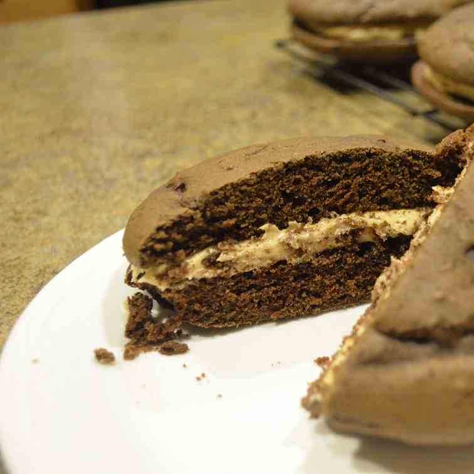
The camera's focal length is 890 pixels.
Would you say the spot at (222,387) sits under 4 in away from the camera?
nope

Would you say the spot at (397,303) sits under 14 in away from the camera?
yep

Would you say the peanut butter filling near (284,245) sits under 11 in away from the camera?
yep

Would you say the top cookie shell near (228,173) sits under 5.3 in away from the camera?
nope

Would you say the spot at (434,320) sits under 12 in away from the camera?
yep

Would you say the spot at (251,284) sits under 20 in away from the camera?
yep

